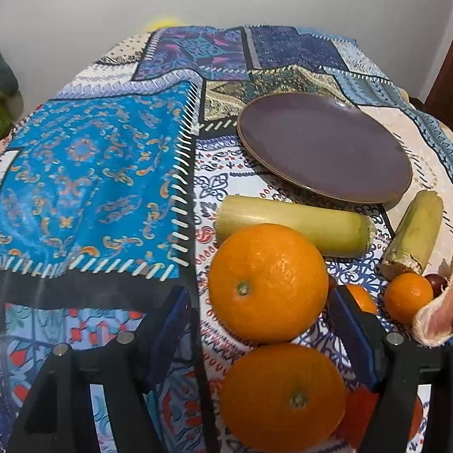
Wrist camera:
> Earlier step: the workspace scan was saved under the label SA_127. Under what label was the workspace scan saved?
The workspace scan was saved under the label SA_127.
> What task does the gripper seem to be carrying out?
It seems to be reaching for or picking up a piece of fruit.
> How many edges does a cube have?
A cube has twelve edges.
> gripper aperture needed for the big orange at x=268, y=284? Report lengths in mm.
62 mm
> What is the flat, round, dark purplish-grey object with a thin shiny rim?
A plate
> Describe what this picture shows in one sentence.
A two-fingered gripper is over a colourful patchwork-patterned cloth holding oranges, pale green stalk pieces, other fruit and a dark plate.
